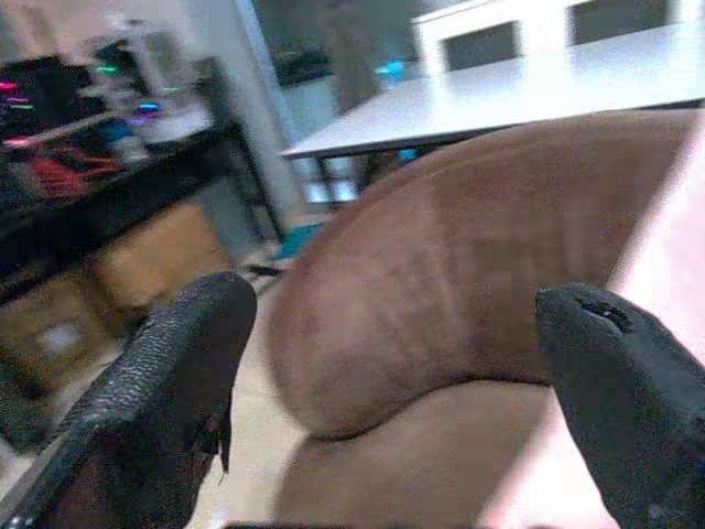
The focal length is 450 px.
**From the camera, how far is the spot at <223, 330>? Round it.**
Depth: 8 cm.

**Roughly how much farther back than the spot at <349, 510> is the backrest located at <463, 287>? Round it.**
My estimate is 9 cm.

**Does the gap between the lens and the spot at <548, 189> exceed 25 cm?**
yes

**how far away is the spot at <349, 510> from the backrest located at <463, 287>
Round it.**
Approximately 35 cm.

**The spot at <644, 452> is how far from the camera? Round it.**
Depth: 7 cm.

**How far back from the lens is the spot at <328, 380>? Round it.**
Approximately 66 cm.

